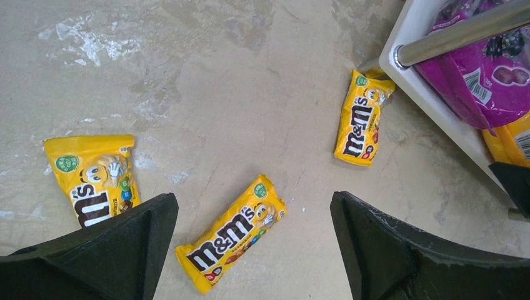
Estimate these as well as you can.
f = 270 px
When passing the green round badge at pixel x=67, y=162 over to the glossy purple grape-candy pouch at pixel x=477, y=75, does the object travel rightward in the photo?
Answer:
Yes.
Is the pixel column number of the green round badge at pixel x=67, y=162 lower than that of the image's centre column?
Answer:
Yes.
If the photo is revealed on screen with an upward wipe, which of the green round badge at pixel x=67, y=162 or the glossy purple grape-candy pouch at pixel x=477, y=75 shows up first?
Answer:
The green round badge.
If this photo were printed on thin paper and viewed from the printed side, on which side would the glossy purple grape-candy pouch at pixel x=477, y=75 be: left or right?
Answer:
Right.
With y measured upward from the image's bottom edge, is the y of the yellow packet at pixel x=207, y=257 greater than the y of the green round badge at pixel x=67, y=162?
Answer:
No.
